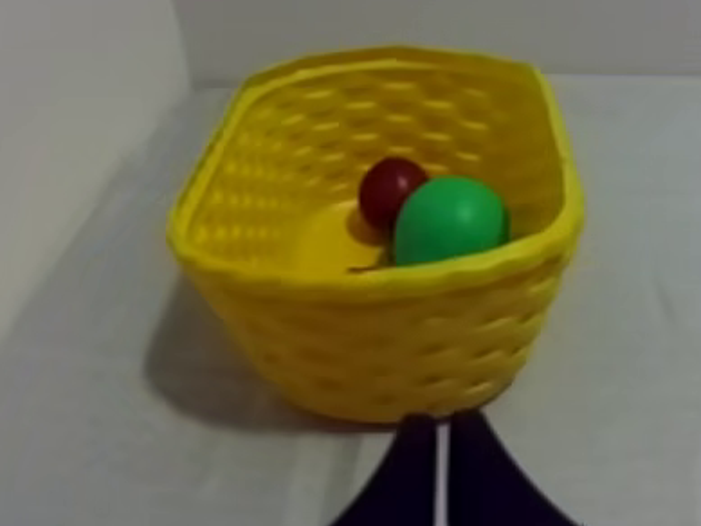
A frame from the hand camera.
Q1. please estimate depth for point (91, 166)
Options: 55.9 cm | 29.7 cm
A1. 55.9 cm

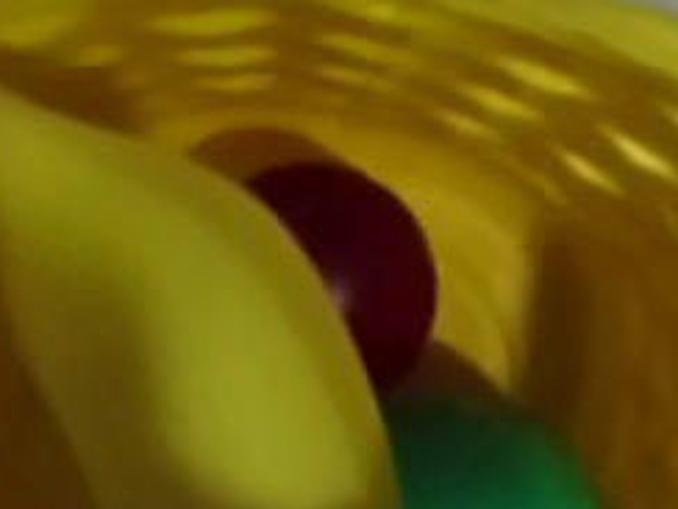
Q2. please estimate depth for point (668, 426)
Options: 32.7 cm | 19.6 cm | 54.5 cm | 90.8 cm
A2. 19.6 cm

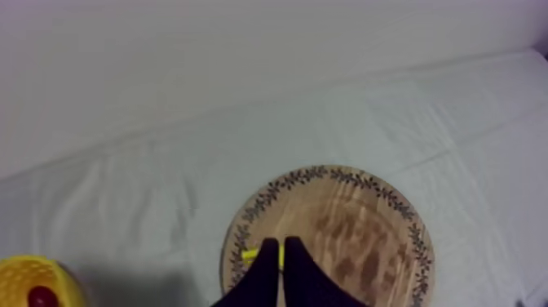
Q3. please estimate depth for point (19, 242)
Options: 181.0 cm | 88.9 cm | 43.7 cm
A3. 43.7 cm

